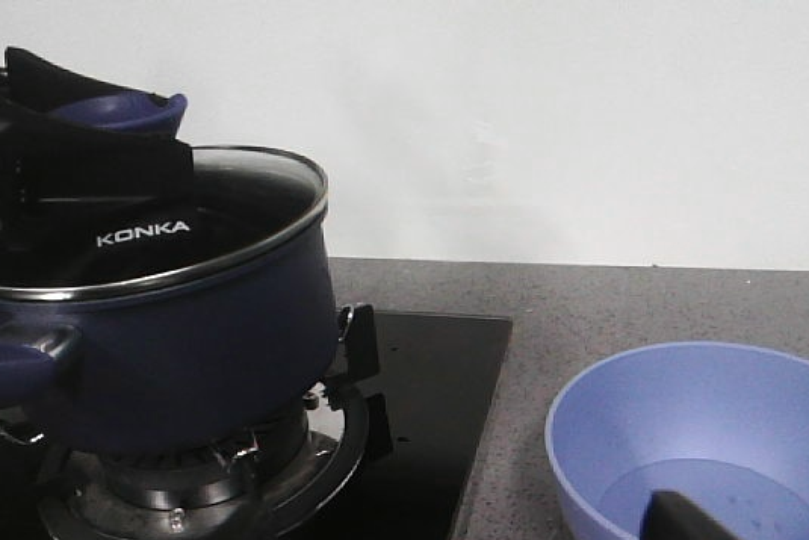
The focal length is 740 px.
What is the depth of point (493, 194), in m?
0.60
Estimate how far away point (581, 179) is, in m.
0.58
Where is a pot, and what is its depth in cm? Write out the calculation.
Pixel: (159, 339)
Endpoints: (144, 211), (164, 451)
Size in pixels = √((164 − 144)² + (451 − 211)²) = 241 px
True size ≈ 10.3 cm
Depth = focal length × true size ÷ size in pixels = 740 × 10.3 ÷ 241 = 31.6 cm
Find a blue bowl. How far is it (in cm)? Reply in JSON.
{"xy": [803, 465], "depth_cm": 35.5}
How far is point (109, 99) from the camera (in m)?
0.35
